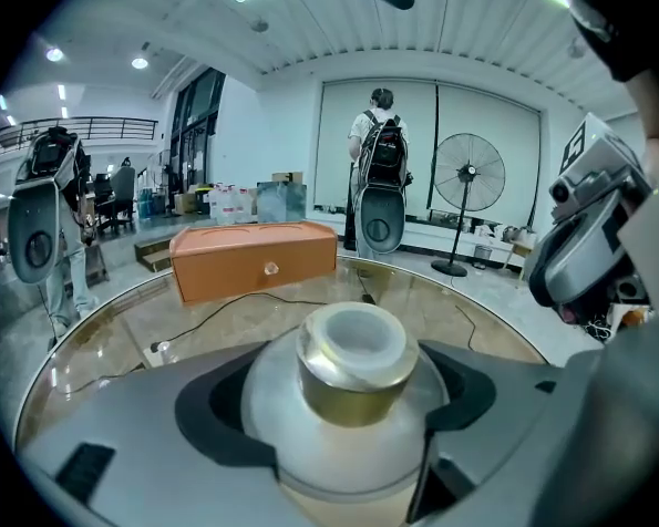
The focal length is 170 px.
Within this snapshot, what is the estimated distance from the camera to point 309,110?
6.631 ft

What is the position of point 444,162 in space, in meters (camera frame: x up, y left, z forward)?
(1.009, -1.136, 1.290)

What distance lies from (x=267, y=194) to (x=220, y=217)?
2.812 ft

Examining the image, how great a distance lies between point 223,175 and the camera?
2.968m

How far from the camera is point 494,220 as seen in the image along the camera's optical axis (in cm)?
173.2

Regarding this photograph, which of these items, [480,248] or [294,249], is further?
[480,248]

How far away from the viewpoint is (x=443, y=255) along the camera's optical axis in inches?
78.62

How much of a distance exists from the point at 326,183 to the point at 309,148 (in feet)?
1.946

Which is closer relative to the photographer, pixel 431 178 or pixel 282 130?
pixel 431 178

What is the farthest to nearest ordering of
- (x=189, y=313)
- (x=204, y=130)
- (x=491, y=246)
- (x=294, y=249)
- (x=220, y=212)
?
(x=204, y=130) > (x=220, y=212) > (x=491, y=246) > (x=189, y=313) > (x=294, y=249)

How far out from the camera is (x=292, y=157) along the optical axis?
2.376 metres

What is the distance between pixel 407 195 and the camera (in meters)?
2.146

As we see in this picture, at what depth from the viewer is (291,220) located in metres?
2.222

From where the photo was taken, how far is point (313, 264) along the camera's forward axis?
26.6 cm

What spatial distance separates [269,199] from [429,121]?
2.478m

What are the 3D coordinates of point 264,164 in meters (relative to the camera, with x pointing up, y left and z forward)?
(1.716, 1.161, 2.580)

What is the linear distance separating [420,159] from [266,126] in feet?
8.474
